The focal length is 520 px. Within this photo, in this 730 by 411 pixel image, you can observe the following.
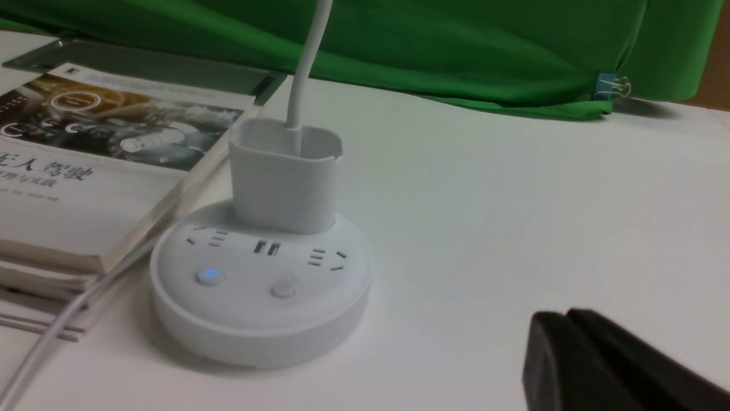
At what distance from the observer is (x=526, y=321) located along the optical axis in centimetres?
33.7

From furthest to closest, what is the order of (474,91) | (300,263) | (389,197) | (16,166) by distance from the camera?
1. (474,91)
2. (389,197)
3. (16,166)
4. (300,263)

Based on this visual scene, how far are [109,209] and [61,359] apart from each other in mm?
93

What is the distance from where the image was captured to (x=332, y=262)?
12.46 inches

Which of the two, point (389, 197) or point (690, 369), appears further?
point (389, 197)

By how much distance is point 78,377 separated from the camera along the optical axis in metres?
0.265

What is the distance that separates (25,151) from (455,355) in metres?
0.325

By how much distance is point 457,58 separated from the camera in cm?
61.9

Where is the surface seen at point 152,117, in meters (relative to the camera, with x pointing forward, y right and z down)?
(0.426, -0.183, -0.080)

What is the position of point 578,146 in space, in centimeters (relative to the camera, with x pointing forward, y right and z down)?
(56.6, 22.1, -7.4)

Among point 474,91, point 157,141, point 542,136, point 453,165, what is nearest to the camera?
point 157,141

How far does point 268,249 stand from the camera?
31.9cm

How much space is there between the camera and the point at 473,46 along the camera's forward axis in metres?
0.607

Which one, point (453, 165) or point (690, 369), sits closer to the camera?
point (690, 369)

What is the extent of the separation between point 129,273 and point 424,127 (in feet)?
1.126

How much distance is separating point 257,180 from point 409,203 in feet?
0.508

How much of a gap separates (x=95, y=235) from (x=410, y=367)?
0.196 m

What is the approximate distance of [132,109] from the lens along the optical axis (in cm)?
43.4

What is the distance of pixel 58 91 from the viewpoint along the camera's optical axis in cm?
44.1

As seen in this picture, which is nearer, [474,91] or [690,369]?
[690,369]

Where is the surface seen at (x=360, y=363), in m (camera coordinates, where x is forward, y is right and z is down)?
(0.293, -0.009, 0.084)

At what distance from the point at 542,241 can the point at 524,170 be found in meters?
0.116

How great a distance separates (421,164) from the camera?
49.2 centimetres
